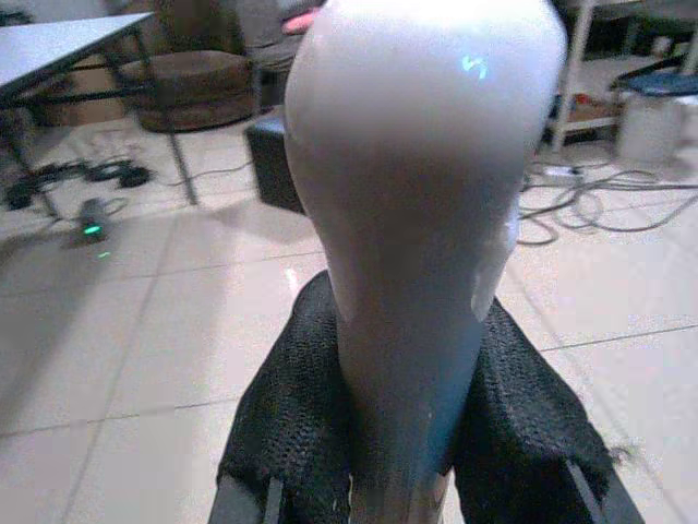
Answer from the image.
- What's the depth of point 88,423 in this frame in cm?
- Point 88,423 sits about 92.4 centimetres away.
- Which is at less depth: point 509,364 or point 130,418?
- Should be point 509,364.
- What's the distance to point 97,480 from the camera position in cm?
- I'd estimate 83.0 centimetres.
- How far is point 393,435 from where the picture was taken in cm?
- Roughly 6.3 centimetres.
